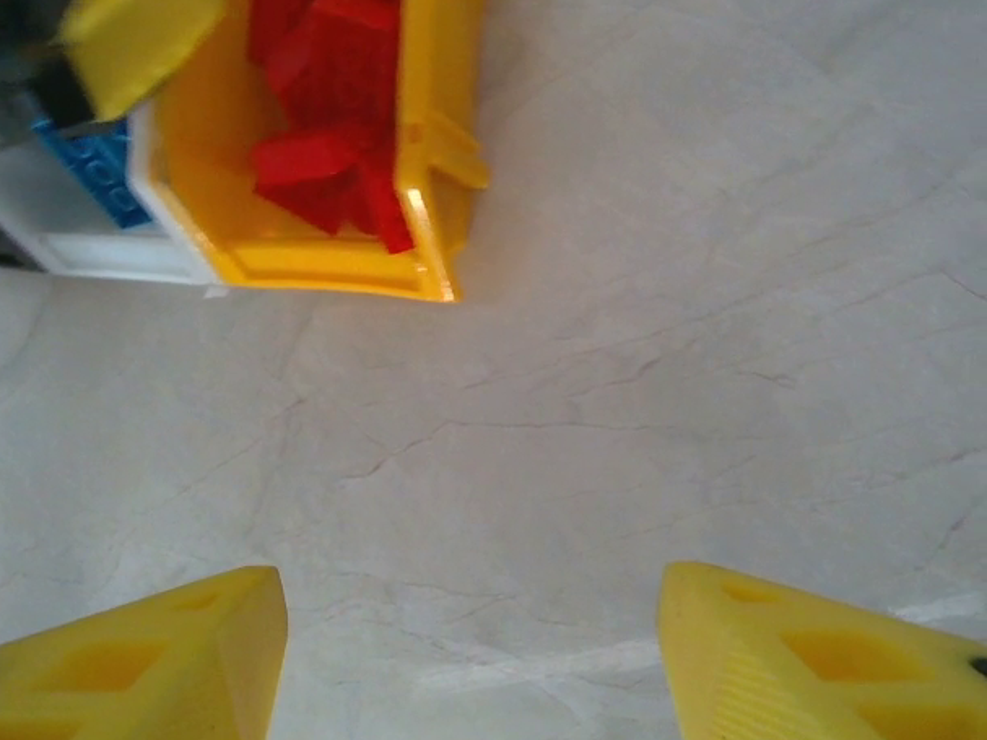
How distant is the yellow container at 426,126 from the gripper fingertips?
16.8 cm.
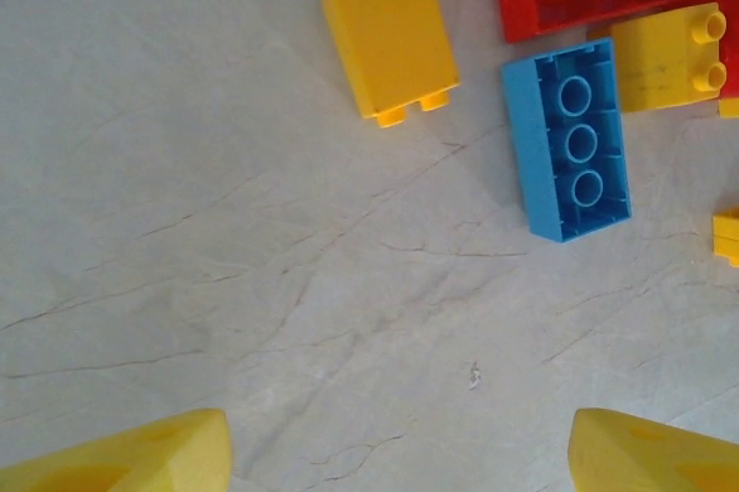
How distant is the loose yellow brick at 391,39 from the gripper fingertips?
11.2 cm.
